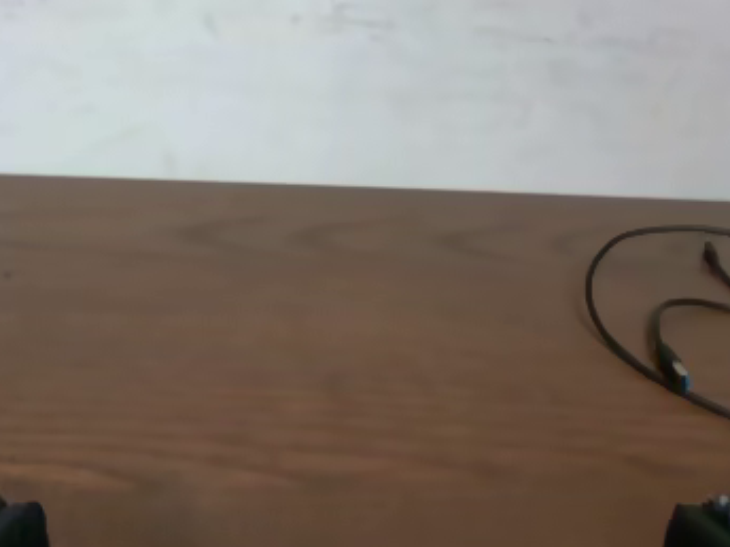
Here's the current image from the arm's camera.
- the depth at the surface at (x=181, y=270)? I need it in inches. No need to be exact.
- about 18 in
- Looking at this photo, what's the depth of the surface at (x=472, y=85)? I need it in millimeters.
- about 580 mm
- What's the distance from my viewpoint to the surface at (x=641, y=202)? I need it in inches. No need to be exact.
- about 26 in
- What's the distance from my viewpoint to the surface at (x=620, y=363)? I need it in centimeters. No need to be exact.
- about 43 cm
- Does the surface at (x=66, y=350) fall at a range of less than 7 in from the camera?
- nope
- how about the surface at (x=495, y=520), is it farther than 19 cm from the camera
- yep
